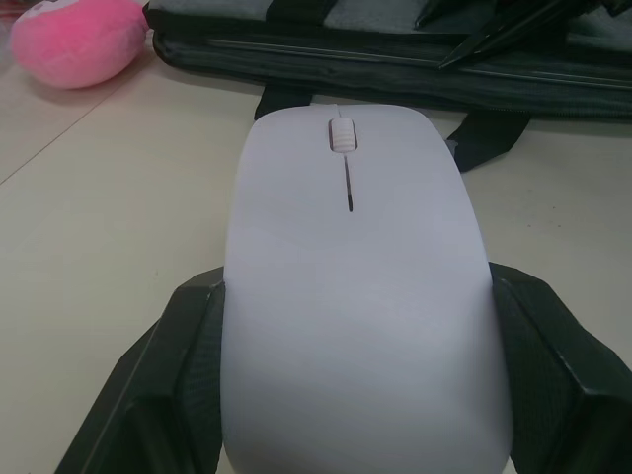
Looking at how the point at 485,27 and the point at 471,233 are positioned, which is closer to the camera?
the point at 471,233

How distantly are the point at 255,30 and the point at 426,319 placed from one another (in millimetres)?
229

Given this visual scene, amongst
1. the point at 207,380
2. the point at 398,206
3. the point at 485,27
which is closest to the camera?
the point at 207,380

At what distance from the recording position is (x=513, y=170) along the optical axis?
0.716 ft

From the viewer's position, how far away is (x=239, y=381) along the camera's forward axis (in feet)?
0.237

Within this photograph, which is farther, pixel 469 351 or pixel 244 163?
pixel 244 163

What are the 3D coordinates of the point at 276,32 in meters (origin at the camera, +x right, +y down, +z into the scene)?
(-0.025, -0.127, 0.238)

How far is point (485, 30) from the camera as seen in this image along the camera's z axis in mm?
214

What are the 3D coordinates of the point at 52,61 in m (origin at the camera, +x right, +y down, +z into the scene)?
(-0.172, -0.114, 0.250)

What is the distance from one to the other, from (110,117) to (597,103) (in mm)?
313

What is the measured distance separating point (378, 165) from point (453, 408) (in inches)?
2.27

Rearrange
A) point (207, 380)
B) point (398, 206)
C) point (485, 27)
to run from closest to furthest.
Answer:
point (207, 380) < point (398, 206) < point (485, 27)

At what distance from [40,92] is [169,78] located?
9.9 centimetres

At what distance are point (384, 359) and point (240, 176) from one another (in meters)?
0.056

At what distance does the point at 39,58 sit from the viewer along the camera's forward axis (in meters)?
0.250

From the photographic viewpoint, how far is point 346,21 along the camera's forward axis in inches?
8.90

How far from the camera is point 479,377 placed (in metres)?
0.072

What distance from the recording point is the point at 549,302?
2.79 inches

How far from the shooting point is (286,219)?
0.287 ft

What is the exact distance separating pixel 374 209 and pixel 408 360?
34 mm

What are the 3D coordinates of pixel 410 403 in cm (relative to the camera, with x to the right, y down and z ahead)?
(1.7, 3.0, 6.9)

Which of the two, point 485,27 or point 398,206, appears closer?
point 398,206

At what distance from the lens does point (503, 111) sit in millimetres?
238
